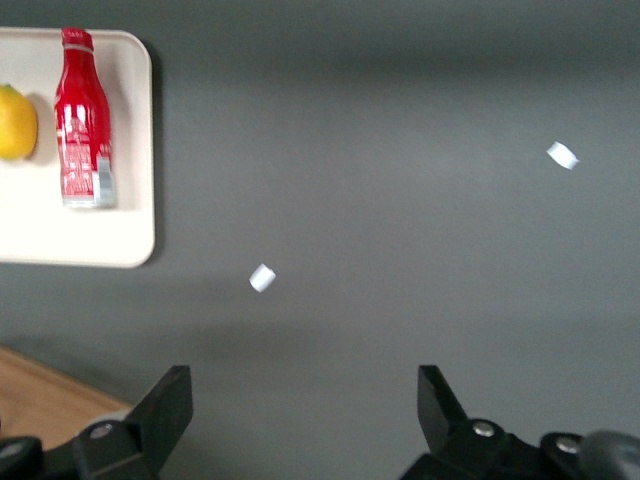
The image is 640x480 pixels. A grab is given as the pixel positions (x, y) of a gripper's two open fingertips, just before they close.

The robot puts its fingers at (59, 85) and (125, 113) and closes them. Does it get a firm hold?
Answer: Yes

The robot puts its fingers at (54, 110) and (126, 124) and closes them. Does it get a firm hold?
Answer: Yes

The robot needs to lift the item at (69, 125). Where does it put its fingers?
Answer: [[52, 106], [128, 111]]

